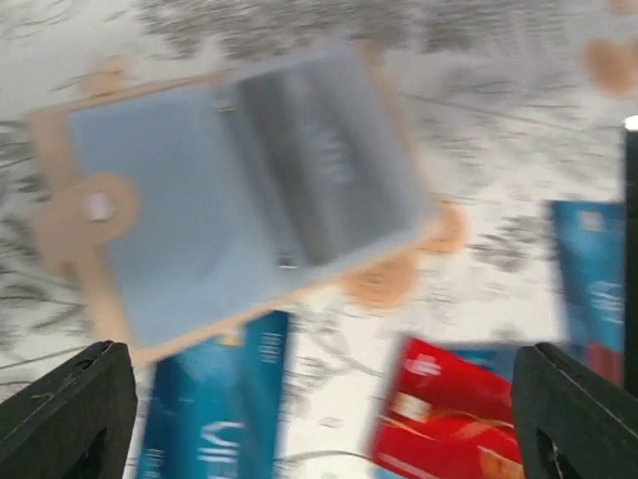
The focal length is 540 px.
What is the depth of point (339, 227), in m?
0.230
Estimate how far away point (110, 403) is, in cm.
8.4
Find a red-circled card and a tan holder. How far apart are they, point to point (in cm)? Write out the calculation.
Red-circled card: pixel (444, 438), depth ≈ 22.9 cm
Tan holder: pixel (85, 216), depth ≈ 20.9 cm
Offset in the image plane ≈ 17.2 cm
Depth offset = 22.9 - 20.9 = 2.0 cm
Distance = √(offset in the image plane² + depth offset²) = √(17.2² + 2.0²) = 17.3 cm
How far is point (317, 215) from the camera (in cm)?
23.0
